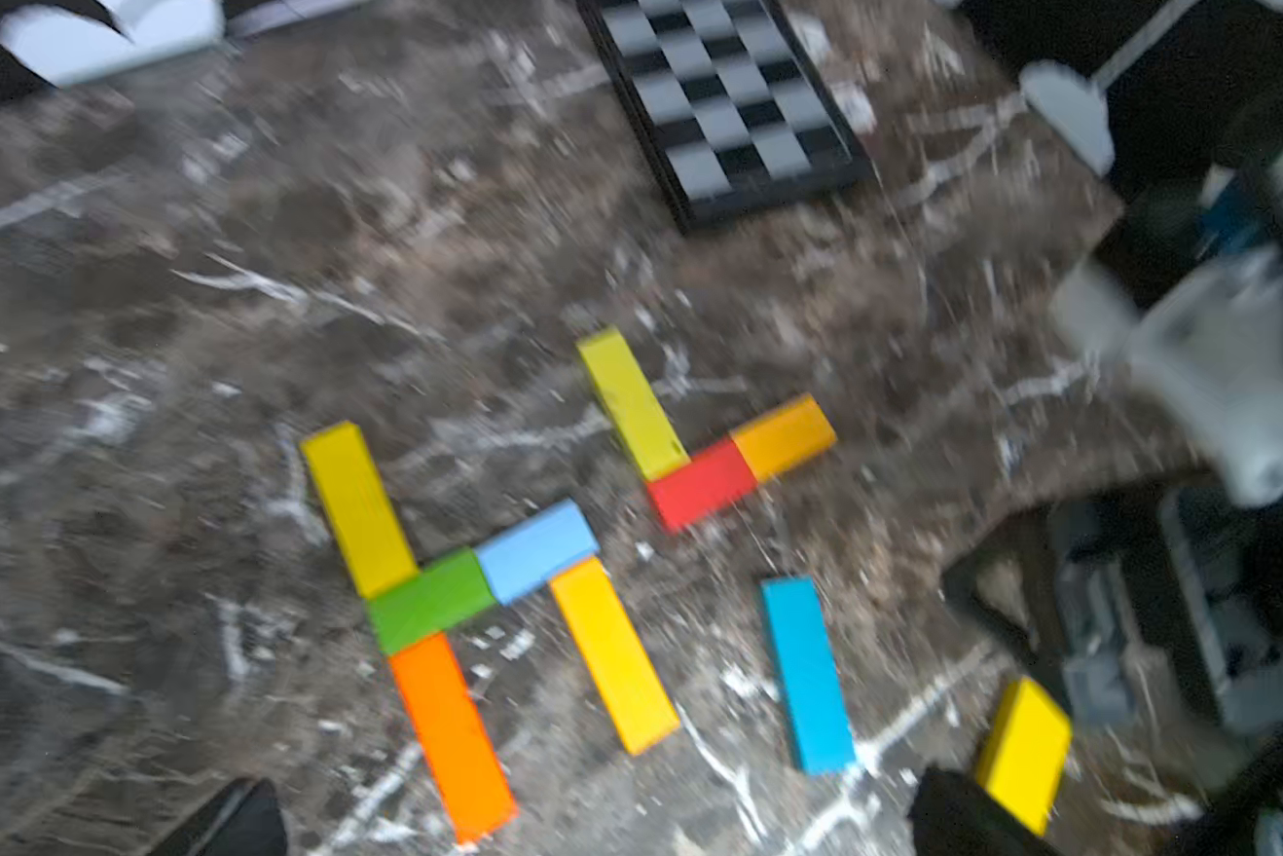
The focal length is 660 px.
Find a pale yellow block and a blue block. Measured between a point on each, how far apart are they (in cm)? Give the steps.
Pale yellow block: at (372, 539), depth ≈ 34.9 cm
Blue block: at (793, 612), depth ≈ 35.9 cm
Difference across the image ≈ 23.0 cm
Depth difference = 35.9 - 34.9 = 1.0 cm
Total distance = sqrt(difference across the image^2 + depth difference^2) = sqrt(23.0^2 + 1.0^2) = 23.0 cm
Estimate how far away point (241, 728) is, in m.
0.324
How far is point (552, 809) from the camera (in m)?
0.324
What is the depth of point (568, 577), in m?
0.351
